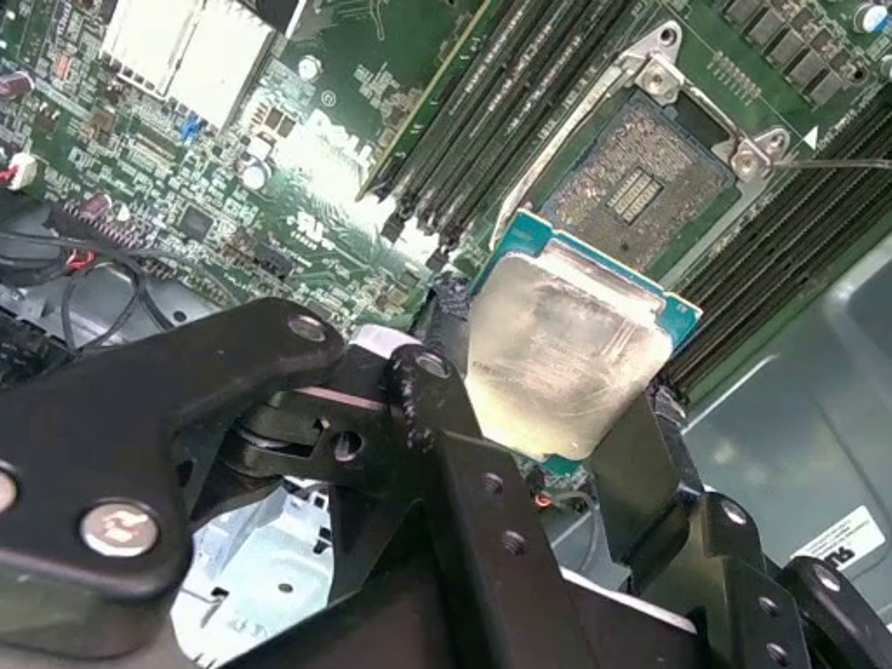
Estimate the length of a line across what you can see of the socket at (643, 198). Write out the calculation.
Real size ≈ 5.1 cm
Edge pixels: (587, 151), (686, 234)
Size in the image = √((686 − 587)² + (234 − 151)²) = 129 px
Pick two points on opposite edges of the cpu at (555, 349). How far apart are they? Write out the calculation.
Real size ≈ 4.2 cm
Edge pixels: (469, 300), (635, 396)
Size in the image = √((635 − 469)² + (396 − 300)²) = 192 px
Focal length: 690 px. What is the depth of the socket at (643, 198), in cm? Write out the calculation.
Depth = focal length × real size / size in the image = 690 × 5.1 / 129 = 27.3 cm
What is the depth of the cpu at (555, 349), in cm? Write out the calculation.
Depth = focal length × real size / size in the image = 690 × 4.2 / 192 = 15.1 cm
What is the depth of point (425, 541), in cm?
9.0
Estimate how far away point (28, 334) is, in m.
0.244
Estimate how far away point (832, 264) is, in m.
0.278
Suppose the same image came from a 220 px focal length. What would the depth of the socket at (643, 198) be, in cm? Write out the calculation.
Depth = focal length × real size / size in the image = 220 × 5.1 / 129 = 8.7 cm
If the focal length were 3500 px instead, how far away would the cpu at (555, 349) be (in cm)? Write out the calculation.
Depth = focal length × real size / size in the image = 3500 × 4.2 / 192 = 76.6 cm
